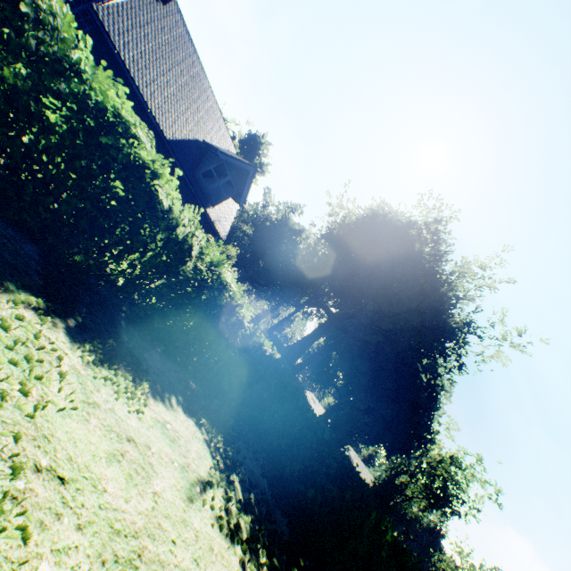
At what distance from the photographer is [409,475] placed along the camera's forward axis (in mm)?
58562

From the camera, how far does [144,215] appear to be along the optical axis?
509 cm

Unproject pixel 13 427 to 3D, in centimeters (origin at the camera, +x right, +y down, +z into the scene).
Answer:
(-222, 116, 233)

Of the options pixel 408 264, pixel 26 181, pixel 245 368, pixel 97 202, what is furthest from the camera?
pixel 408 264

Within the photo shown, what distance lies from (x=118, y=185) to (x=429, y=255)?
109 feet

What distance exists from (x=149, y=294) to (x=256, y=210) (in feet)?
210

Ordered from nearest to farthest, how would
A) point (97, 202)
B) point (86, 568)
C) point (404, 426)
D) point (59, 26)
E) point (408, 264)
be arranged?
point (86, 568)
point (59, 26)
point (97, 202)
point (408, 264)
point (404, 426)

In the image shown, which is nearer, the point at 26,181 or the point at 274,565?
the point at 26,181

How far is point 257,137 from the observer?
51.7 m

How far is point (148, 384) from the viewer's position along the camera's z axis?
15.9 feet

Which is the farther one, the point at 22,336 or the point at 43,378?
the point at 22,336

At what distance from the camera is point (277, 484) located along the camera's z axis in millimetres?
9375

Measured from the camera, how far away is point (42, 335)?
3287 millimetres

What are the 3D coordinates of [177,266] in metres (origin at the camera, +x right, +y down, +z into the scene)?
(-2.20, -0.39, 5.85)

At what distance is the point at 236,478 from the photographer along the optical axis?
242 inches

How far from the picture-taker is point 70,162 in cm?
441

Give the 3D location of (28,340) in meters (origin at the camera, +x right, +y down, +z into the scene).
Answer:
(-2.55, 0.55, 2.84)

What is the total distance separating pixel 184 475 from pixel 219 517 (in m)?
0.94

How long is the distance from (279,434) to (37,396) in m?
9.38

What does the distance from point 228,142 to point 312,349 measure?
4419 centimetres

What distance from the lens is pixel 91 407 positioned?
10.9ft

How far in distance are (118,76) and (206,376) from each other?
39.1ft

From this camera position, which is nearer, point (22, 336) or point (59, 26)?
point (22, 336)
